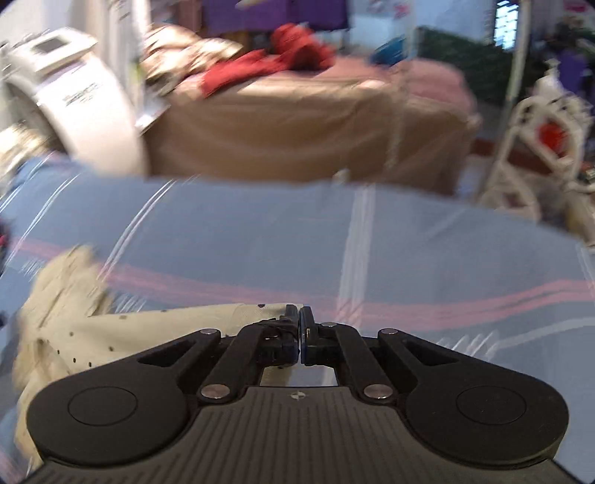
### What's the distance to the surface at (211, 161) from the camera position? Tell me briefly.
In this image, the depth of the surface at (211, 161) is roughly 1101 mm.

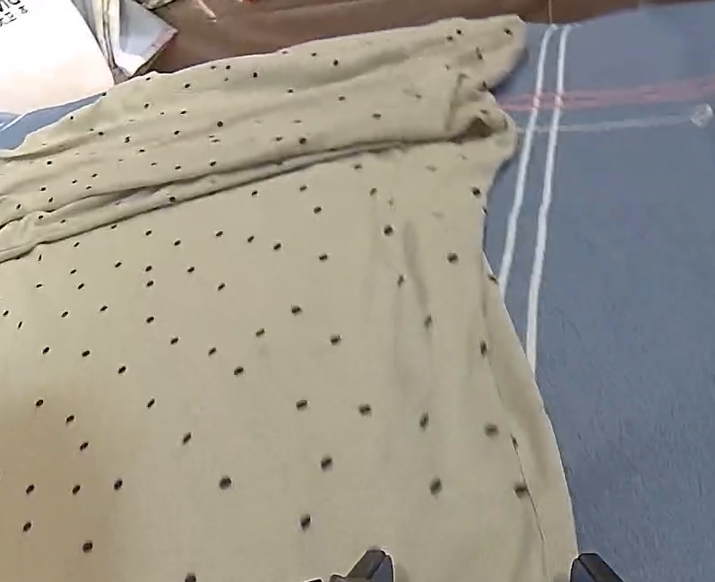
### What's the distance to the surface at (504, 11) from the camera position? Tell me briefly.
In this image, the depth of the surface at (504, 11) is roughly 1064 mm.

